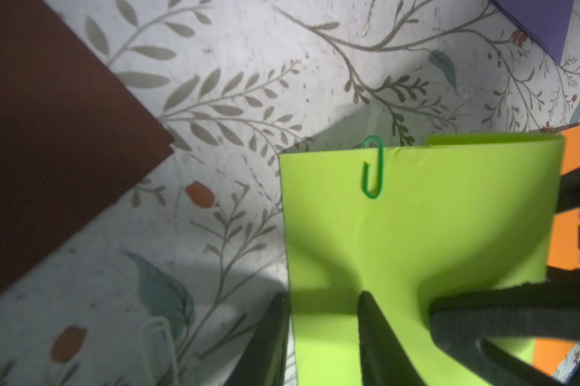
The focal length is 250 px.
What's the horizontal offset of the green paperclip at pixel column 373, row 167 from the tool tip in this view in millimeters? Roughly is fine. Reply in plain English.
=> My estimate is 20 millimeters right.
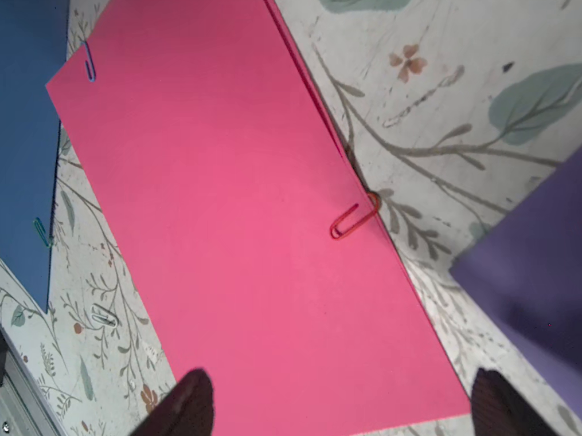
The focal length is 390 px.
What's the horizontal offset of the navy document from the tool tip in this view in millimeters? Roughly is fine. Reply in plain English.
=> My estimate is 228 millimeters left.
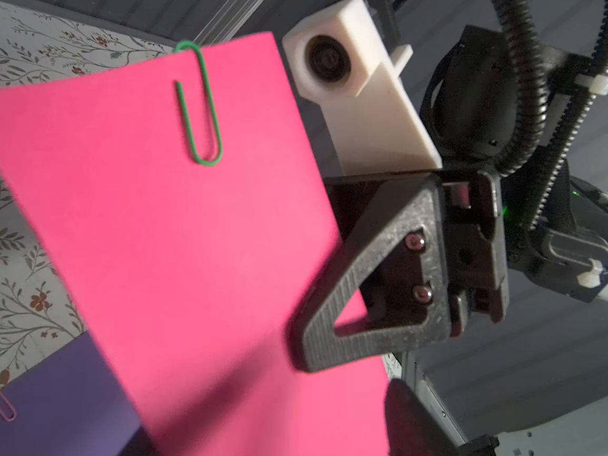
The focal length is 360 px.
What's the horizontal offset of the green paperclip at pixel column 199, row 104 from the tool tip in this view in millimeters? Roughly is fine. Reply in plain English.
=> My estimate is 22 millimeters left.
